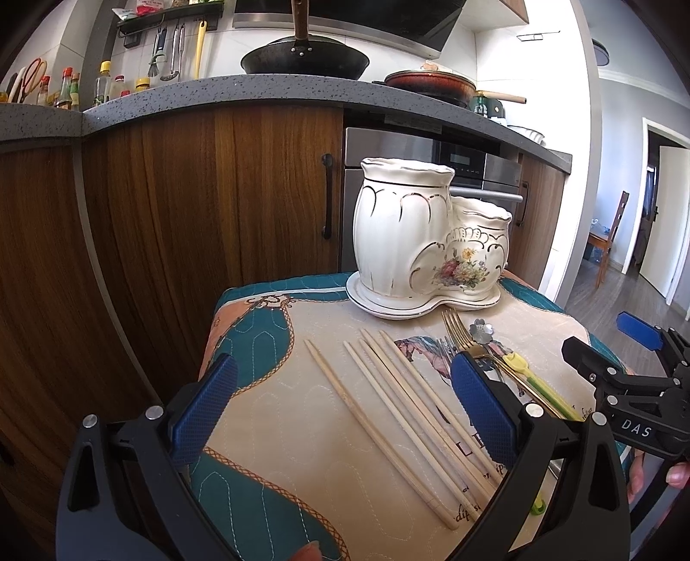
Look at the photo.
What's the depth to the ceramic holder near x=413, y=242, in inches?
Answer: Approximately 8.2 inches.
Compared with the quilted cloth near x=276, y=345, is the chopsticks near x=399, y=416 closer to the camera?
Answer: Yes.
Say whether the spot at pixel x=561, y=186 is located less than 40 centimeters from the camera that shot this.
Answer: No.
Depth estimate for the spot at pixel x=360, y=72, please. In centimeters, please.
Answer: Approximately 58.3 centimeters.
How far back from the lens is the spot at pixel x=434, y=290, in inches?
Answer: Approximately 10.1 inches.
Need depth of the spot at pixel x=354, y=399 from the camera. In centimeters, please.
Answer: Approximately 18.1 centimeters.
